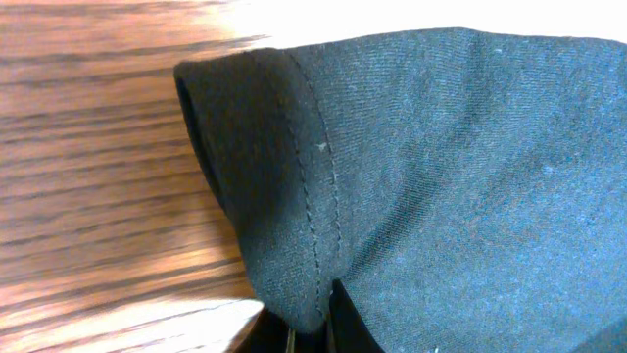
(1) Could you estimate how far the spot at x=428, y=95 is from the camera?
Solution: The depth is 0.087 m.
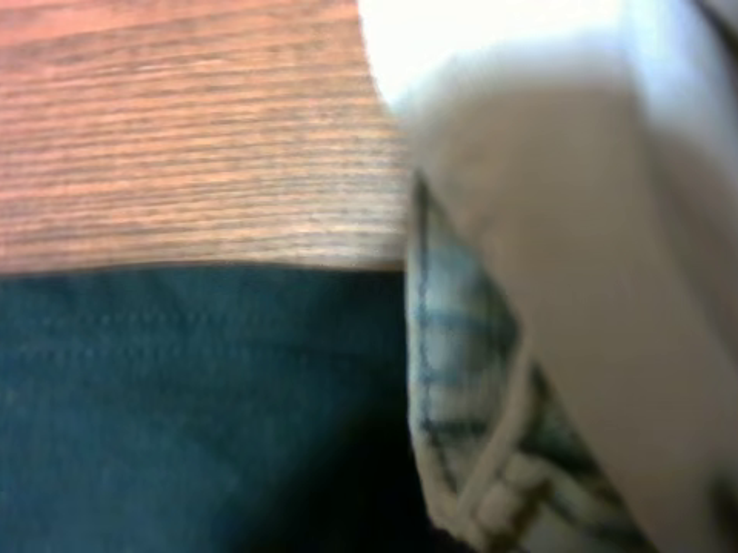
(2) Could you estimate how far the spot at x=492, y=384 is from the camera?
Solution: The depth is 0.097 m.
